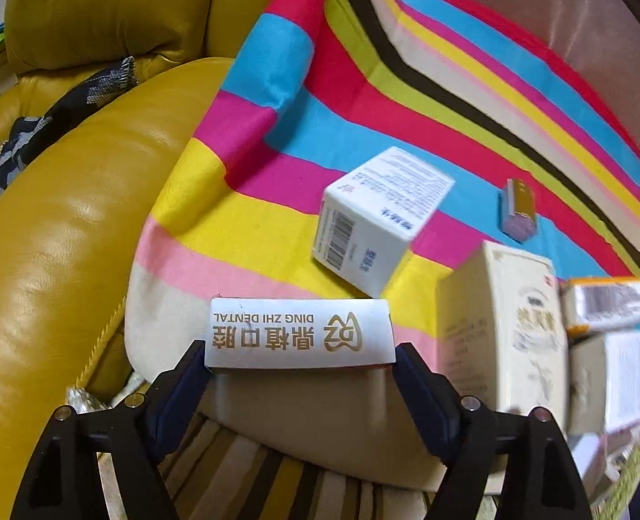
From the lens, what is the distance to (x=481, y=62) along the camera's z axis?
296mm

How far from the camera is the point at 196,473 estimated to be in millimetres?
79

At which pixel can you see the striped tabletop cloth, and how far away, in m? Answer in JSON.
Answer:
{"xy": [352, 106], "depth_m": 0.213}

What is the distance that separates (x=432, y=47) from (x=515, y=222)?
288 mm

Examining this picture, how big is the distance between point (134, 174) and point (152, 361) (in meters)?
0.106

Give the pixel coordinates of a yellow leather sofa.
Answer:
[58, 237]

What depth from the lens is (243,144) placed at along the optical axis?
0.138 meters

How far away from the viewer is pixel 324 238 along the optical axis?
121 millimetres

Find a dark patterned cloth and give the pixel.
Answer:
(13, 155)

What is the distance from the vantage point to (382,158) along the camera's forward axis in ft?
0.414

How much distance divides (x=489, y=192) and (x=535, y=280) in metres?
0.128

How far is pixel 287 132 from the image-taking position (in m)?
0.179

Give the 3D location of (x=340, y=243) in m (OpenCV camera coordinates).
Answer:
(0.009, -0.007, 0.117)

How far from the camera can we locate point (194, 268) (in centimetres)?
13.1

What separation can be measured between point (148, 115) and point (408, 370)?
21.7 cm

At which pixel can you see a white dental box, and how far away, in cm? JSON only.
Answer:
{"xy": [300, 333], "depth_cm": 10.5}

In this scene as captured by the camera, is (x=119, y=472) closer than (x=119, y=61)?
Yes

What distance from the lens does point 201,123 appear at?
0.144 metres

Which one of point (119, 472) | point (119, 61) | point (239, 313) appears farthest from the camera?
point (119, 61)

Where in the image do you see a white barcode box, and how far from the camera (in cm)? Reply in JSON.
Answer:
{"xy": [374, 223], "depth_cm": 10.0}

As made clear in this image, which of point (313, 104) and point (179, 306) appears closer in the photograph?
point (179, 306)

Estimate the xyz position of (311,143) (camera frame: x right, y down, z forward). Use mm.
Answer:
(-5, -82, 185)

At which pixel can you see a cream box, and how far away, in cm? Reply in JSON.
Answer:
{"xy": [501, 323], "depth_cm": 8.8}
